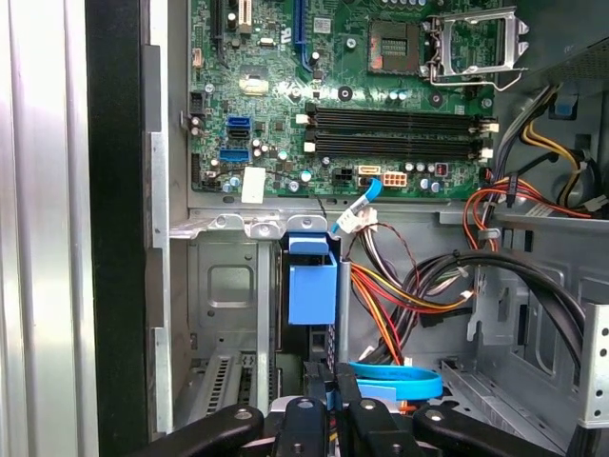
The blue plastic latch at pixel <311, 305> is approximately 2.1 cm in width.
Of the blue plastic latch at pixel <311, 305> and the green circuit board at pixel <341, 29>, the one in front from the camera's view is the blue plastic latch.
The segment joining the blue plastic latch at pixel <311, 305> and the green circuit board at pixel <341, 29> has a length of 23.0 cm.
